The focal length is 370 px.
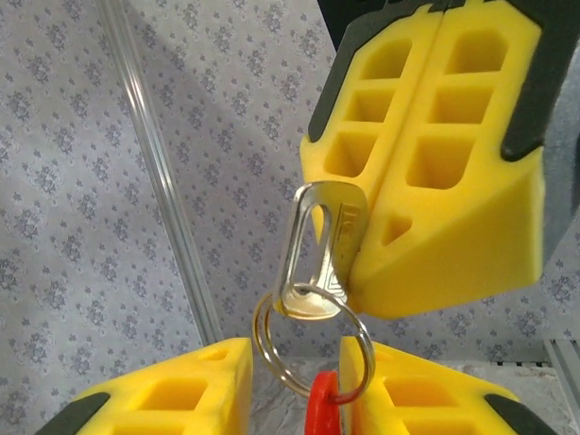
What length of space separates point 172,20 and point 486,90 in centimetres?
86.1

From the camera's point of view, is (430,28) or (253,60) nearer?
(430,28)

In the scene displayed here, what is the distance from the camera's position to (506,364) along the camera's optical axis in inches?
24.86

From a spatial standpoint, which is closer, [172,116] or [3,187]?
[3,187]

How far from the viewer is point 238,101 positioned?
77.2 centimetres

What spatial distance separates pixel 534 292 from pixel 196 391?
0.742 meters

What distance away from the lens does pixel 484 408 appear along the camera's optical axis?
0.194 ft

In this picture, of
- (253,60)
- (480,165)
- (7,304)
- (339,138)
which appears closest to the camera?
(480,165)

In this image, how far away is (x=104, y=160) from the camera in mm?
762

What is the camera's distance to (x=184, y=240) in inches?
35.57

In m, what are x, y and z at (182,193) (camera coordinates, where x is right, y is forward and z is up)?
(-0.257, 0.888, 0.057)

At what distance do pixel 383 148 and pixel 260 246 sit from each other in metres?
0.781

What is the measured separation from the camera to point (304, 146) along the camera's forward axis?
89mm

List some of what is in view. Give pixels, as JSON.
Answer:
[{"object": "silver key", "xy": [315, 247]}, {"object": "keyring", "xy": [365, 346]}, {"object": "red tag", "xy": [322, 421]}, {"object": "split ring", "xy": [264, 345]}]

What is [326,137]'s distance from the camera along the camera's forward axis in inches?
3.37

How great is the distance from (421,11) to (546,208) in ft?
0.167

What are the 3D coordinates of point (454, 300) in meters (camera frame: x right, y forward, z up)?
(0.033, 0.074, -0.017)

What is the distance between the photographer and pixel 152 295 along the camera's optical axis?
0.826m
